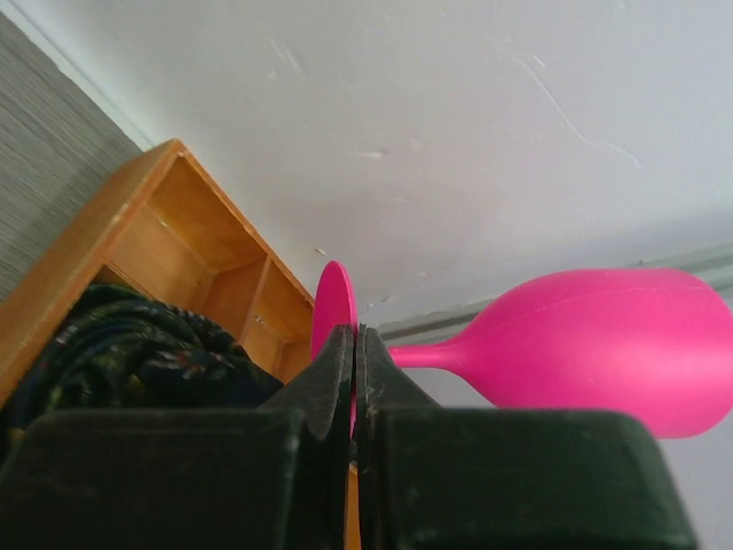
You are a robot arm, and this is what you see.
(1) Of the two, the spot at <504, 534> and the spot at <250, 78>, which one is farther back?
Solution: the spot at <250, 78>
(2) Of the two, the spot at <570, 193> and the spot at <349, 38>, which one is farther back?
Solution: the spot at <570, 193>
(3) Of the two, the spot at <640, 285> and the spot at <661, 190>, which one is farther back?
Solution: the spot at <661, 190>
